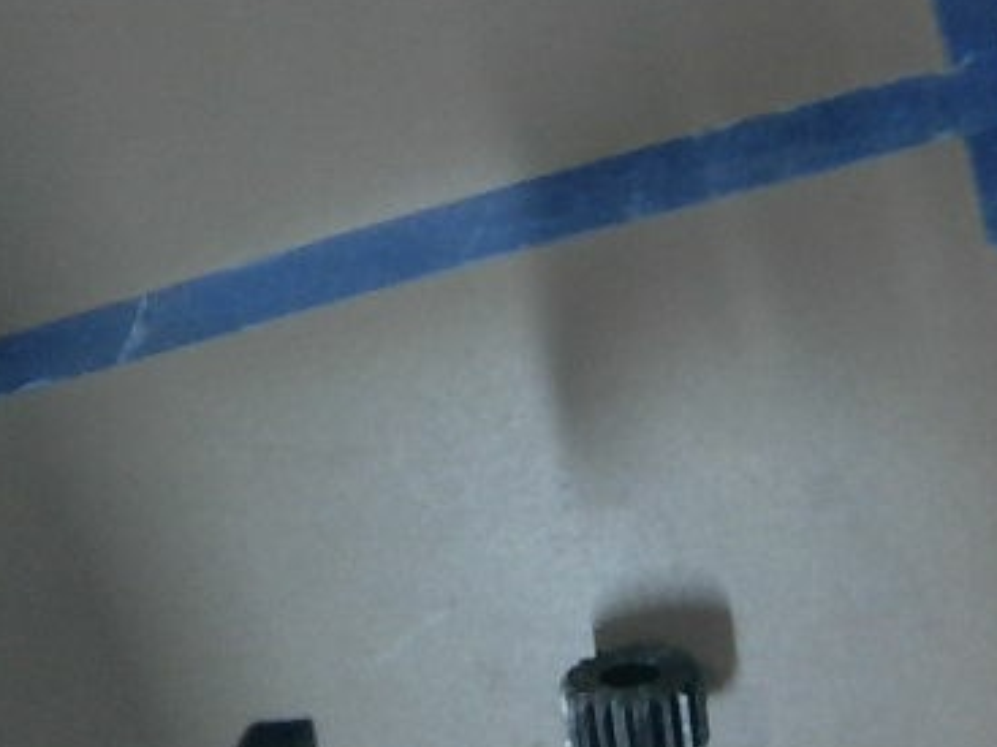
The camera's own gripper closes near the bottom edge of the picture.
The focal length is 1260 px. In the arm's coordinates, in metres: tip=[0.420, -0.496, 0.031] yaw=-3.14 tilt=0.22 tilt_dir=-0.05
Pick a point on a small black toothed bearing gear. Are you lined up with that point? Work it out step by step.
Small black toothed bearing gear: at (634, 702)
Spot straight below the gripper: (730, 636)
Offset right in the image: about -0.012 m
Offset up in the image: about -0.006 m
Image right, in the arm's axes = (cos(yaw), sin(yaw)) = (cos(-3.14), sin(-3.14)) = (-1.000, -0.002)
Image up, in the arm's axes = (-sin(yaw), cos(yaw)) = (0.002, -1.000)
Move = offset right * image right + offset up * image up = -0.012 * (-1.000, -0.002) + (-0.006) * (0.002, -1.000) = (0.012, 0.006) m
New position = tip + move = (0.420, -0.496) + (0.012, 0.006) = (0.432, -0.490) m
Distance to move = sqrt(0.012^2 + 0.006^2) = 0.013 m
Lined up (within 0.02 m)? 0.013 < 0.02, so yes
